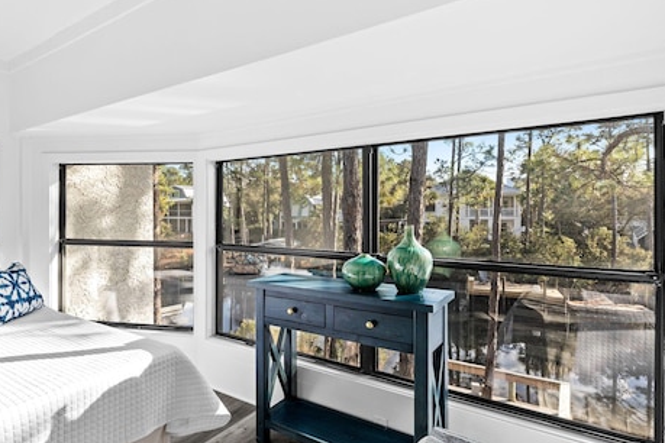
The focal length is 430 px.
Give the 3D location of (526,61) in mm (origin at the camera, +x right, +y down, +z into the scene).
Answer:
(744, -625, 1779)

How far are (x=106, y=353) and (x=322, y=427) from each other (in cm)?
121

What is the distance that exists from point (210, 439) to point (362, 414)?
35.8 inches

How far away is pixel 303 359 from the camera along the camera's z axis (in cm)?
279

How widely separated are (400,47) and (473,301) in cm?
136

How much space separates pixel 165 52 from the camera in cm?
195

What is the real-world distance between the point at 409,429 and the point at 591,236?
1.30 metres

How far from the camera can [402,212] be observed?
2.52 metres

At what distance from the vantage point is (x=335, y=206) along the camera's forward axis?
8.94 feet

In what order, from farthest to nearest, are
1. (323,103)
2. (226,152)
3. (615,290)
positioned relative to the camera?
(226,152) > (323,103) > (615,290)

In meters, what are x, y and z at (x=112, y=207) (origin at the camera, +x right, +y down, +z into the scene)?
(-1.83, -0.11, 3.37)

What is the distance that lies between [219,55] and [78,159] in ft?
7.12

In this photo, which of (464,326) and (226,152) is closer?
(464,326)

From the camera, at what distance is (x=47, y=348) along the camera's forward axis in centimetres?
201

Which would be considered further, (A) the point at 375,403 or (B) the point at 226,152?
(B) the point at 226,152

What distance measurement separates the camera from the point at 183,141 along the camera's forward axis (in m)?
3.22

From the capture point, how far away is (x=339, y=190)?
2.70m

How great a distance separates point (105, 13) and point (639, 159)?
2.68 m

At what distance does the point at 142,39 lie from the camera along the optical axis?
2057mm

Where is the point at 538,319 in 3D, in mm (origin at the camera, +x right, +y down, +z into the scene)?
(951, 459, 2159)

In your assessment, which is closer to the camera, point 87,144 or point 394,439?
point 394,439

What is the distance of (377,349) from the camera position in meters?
2.58

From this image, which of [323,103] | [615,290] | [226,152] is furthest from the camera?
[226,152]
